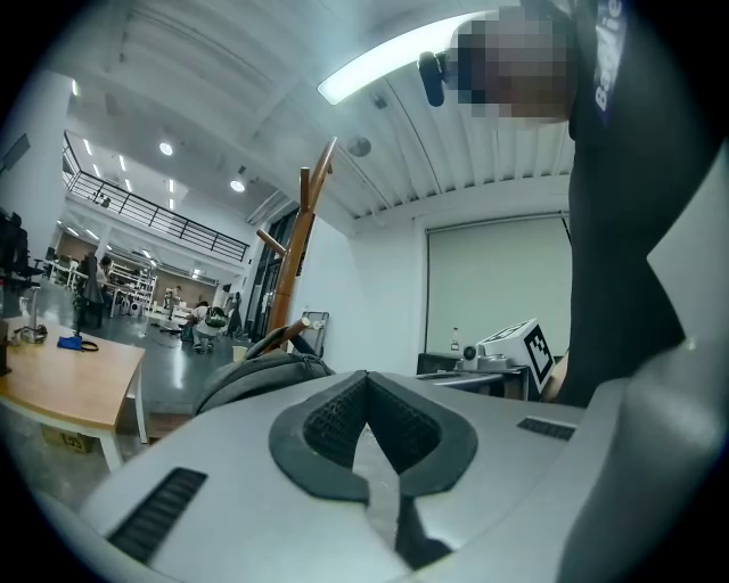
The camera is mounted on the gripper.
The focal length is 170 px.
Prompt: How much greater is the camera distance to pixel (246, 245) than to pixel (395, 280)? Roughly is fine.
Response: Roughly 2.9 m.

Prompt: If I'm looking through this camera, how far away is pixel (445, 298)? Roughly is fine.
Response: Somewhere near 1.9 m.

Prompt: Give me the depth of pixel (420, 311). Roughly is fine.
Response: 1.9 m or so.

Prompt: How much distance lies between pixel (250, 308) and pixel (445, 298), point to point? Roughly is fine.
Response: Somewhere around 4.9 m.

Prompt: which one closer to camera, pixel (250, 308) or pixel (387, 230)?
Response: The nearer one is pixel (387, 230).

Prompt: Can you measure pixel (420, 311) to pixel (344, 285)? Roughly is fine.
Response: Somewhere around 1.2 m.

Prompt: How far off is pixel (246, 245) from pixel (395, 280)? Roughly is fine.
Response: roughly 5.5 m

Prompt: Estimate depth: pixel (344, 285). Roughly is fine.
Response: It's roughly 2.6 m from the lens.

